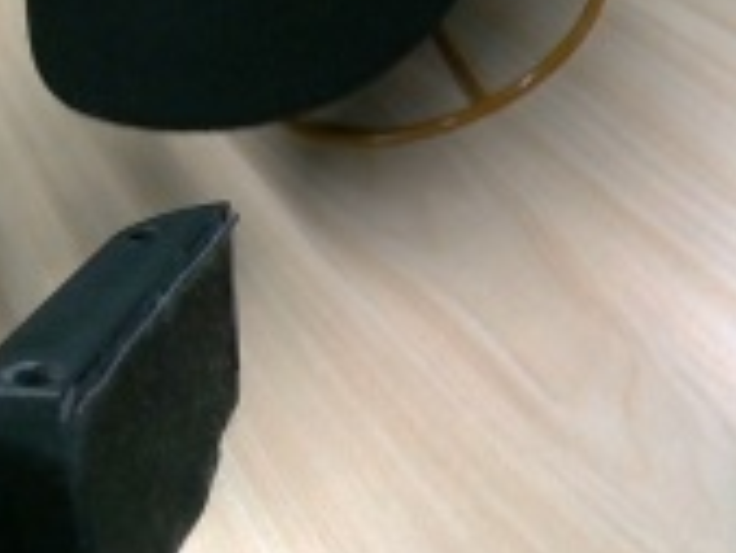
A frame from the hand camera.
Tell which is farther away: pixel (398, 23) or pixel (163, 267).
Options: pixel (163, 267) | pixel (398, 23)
pixel (398, 23)
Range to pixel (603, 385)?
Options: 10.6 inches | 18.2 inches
10.6 inches
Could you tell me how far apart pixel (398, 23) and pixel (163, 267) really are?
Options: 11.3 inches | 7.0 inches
7.0 inches
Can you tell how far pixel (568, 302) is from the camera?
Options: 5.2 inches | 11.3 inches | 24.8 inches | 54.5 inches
11.3 inches
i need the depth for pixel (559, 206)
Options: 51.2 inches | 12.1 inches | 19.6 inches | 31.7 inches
12.1 inches
